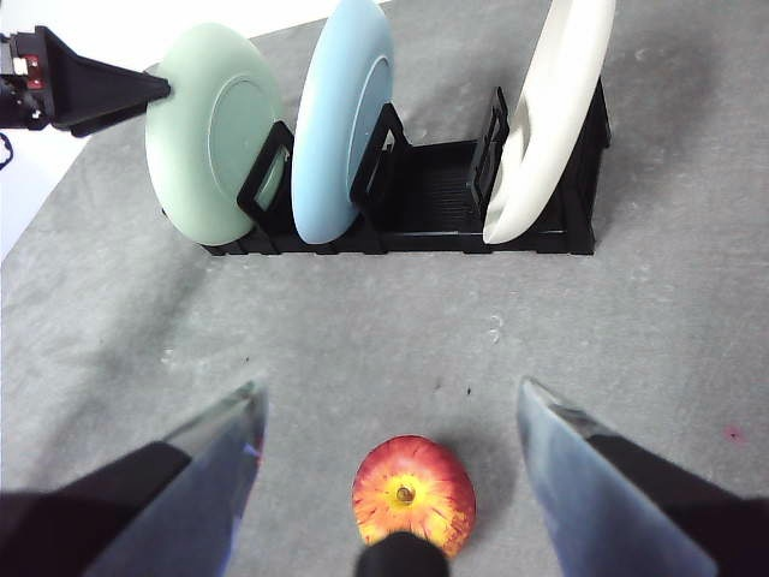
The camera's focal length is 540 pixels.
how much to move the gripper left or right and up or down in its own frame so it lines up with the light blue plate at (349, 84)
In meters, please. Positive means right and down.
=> [-0.029, -0.067]
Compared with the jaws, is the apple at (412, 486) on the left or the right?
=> right
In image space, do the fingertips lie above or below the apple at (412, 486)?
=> above
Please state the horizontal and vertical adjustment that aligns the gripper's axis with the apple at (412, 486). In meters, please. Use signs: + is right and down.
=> [0.011, 0.143]
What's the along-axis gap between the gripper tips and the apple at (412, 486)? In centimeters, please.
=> 12.9
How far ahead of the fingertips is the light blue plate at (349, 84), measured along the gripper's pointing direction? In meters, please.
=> 0.271
